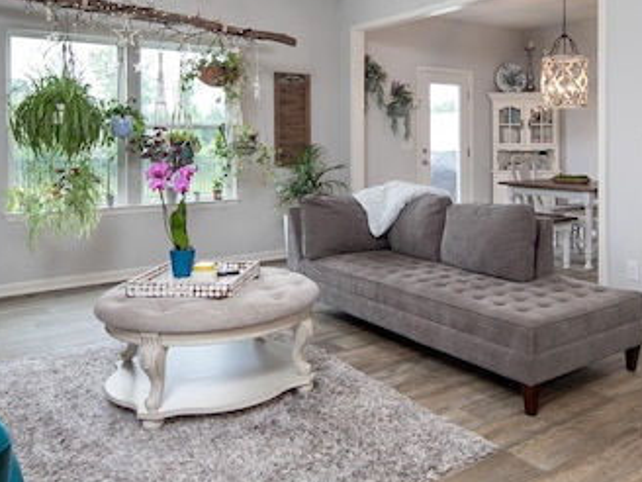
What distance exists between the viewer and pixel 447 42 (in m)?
7.30

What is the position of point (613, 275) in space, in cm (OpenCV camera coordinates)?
(191, 23, 386)

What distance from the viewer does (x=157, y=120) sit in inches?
225

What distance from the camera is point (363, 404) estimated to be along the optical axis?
289 cm

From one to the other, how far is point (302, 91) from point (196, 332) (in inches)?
161

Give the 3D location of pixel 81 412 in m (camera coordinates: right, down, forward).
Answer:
(-1.00, 0.72, 3.02)

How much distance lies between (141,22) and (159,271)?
118 inches

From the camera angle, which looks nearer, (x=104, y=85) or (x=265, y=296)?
(x=265, y=296)

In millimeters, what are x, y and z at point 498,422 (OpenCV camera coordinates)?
(763, 768, 2661)

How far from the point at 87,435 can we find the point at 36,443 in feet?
0.57

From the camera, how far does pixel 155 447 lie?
265 centimetres

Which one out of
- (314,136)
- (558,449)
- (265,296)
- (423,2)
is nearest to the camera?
(558,449)

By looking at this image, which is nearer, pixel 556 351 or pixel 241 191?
pixel 556 351

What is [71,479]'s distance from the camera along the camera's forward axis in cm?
246

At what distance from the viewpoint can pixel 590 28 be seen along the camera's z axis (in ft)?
23.1

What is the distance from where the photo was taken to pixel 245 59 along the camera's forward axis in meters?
6.06

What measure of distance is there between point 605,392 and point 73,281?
431 cm

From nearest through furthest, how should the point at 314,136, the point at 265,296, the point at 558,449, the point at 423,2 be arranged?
the point at 558,449, the point at 265,296, the point at 423,2, the point at 314,136

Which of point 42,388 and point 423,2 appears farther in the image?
point 423,2

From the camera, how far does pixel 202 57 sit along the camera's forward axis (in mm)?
5745

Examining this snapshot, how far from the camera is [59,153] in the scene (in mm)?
5155

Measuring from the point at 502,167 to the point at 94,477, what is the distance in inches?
250

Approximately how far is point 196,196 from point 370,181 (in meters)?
1.86
